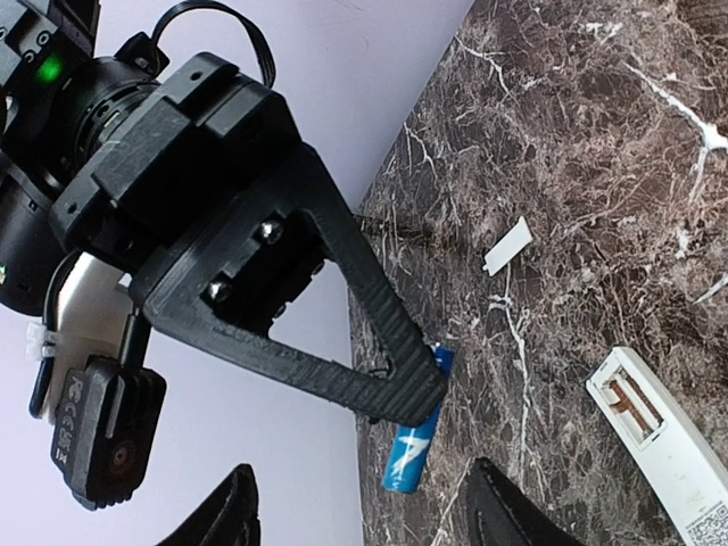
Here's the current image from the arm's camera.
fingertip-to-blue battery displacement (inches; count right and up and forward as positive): 0.5, 0.1, 0.2
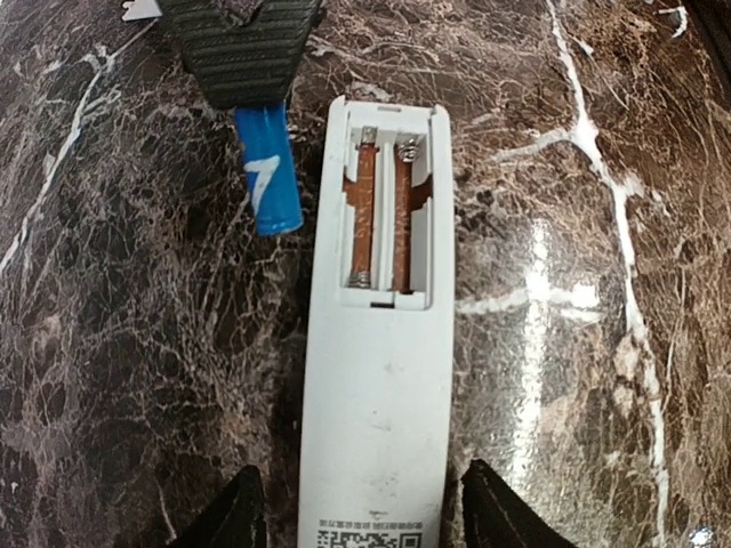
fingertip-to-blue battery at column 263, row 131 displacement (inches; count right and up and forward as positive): -0.8, 3.3, 0.5
